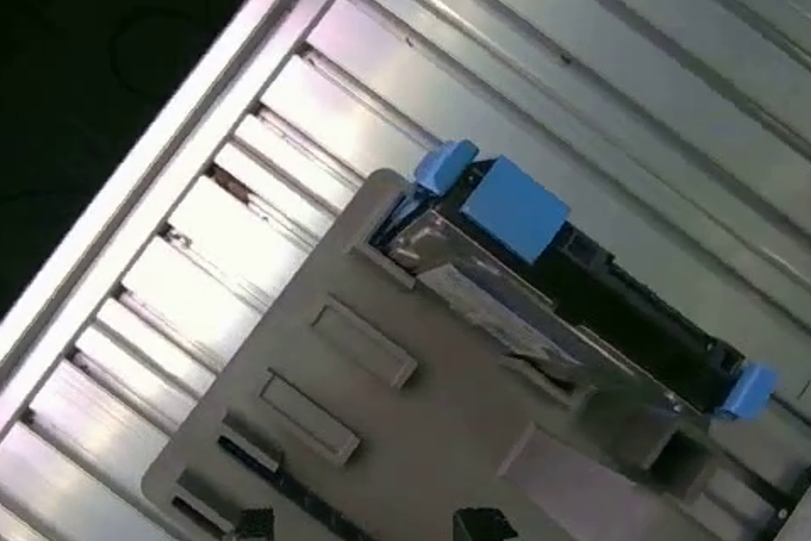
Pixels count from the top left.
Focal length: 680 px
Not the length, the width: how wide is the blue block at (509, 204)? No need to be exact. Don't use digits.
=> Three centimetres.
